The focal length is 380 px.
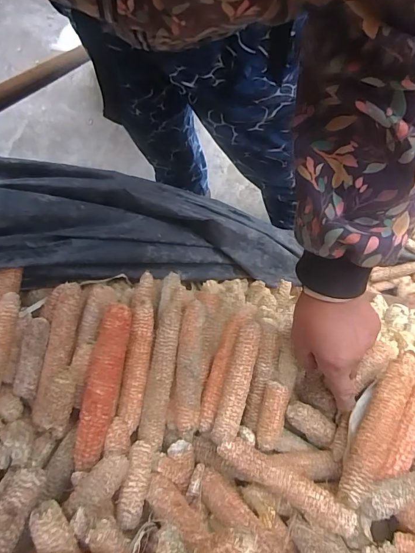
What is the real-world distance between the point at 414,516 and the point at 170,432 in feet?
0.852

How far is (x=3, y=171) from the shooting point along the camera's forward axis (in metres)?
0.514

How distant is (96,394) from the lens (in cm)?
39.0

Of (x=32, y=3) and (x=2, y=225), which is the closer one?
(x=2, y=225)

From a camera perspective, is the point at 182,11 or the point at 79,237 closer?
the point at 182,11

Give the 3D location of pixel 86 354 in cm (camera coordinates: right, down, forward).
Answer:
(-13.1, 8.4, 40.8)

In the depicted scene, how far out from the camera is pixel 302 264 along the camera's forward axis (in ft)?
1.291

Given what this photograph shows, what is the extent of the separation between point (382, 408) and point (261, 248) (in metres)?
0.372

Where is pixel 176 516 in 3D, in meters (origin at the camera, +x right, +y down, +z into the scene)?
(-0.028, 0.218, 0.344)

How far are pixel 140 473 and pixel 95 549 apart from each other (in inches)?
3.31

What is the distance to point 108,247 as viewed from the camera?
19.07 inches

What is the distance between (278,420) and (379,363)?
0.442ft

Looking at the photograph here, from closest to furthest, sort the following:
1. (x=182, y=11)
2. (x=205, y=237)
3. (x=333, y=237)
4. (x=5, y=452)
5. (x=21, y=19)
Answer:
(x=182, y=11) < (x=333, y=237) < (x=5, y=452) < (x=205, y=237) < (x=21, y=19)

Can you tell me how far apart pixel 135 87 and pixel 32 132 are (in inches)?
30.02

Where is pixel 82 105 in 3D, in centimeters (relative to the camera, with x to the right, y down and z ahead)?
(-41.3, -56.6, 125.0)

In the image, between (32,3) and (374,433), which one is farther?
(32,3)

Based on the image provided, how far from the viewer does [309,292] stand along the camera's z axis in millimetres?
387

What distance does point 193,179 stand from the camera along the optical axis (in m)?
0.986

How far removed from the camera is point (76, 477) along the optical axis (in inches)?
14.47

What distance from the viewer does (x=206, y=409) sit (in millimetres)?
439

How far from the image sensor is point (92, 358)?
0.404m

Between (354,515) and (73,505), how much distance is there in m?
0.259

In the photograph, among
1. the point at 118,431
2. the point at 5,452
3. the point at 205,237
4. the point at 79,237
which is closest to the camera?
the point at 5,452
